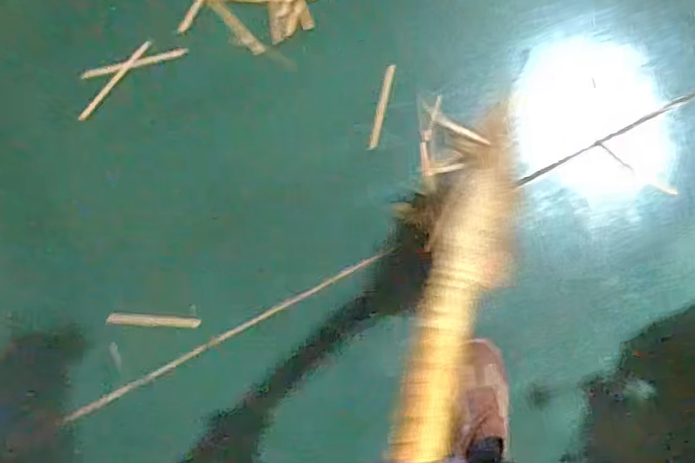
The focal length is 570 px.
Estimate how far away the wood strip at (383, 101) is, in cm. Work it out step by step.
Edges: (391, 64), (372, 149)
True size ≈ 15.2 cm
Size in pixels = √((391 − 372)² + (149 − 64)²) = 87 px
Depth = focal length × true size ÷ size in pixels = 570 × 15.2 ÷ 87 = 99.6 cm
